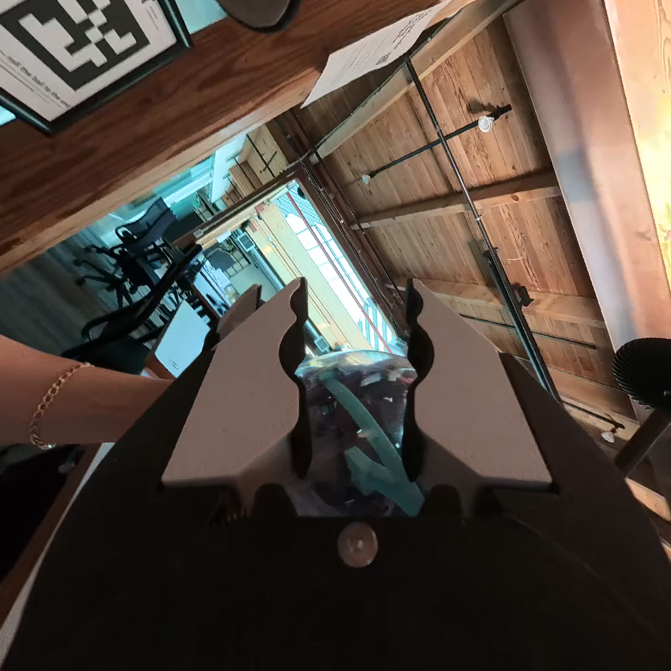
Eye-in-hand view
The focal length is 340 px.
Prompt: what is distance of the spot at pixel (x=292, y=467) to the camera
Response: 0.077 meters.

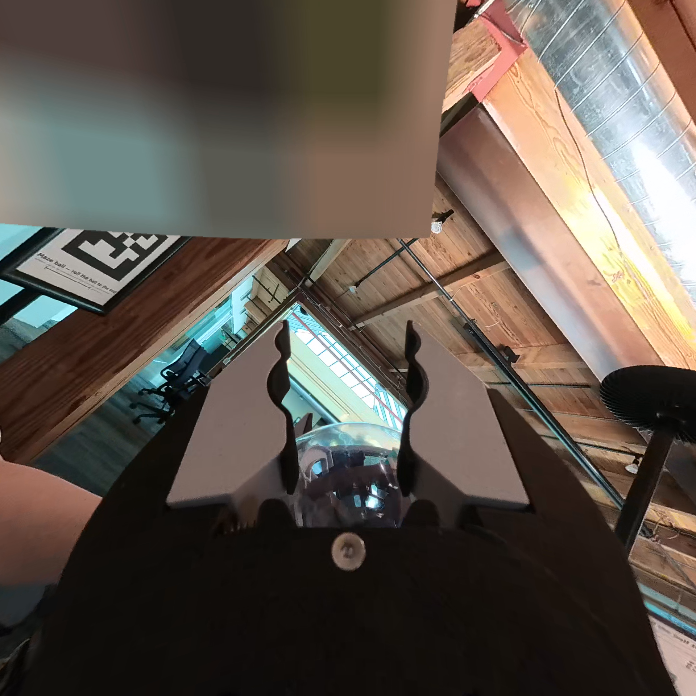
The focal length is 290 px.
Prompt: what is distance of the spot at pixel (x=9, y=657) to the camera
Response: 0.277 meters.

